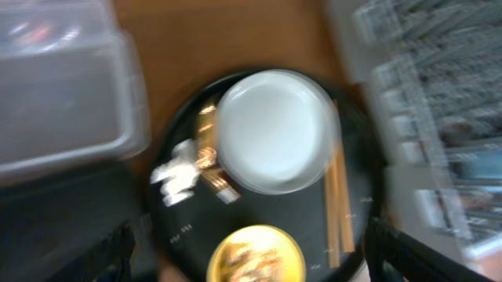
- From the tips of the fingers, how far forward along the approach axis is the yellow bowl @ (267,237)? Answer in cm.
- 18.5 cm.
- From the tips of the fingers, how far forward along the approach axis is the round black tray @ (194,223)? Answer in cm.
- 20.6 cm.
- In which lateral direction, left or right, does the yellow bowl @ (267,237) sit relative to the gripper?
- Right.
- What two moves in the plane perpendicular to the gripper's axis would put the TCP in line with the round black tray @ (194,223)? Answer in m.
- Left: 0.082 m, down: 0.195 m.
